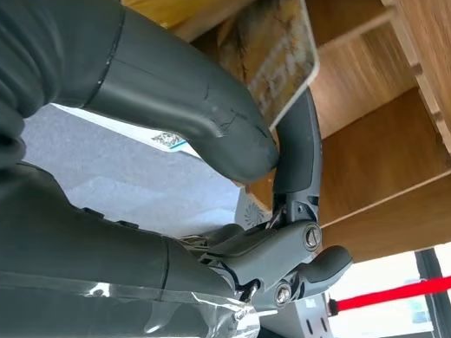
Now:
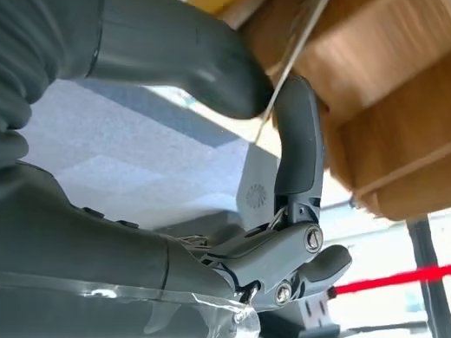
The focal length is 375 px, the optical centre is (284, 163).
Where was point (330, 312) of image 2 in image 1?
[331, 329]
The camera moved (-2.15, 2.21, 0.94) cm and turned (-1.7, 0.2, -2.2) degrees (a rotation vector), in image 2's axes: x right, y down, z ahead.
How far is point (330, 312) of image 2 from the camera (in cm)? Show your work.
In image 1: (331, 329)
Lens distortion: small
With the camera's turn undone = (331, 329) rotated by (1.7, -0.2, 2.2) degrees = (323, 317)
Shift in x = 323 - 330 = -7 px, too small to triangulate
Estimated depth: about 129.5 cm
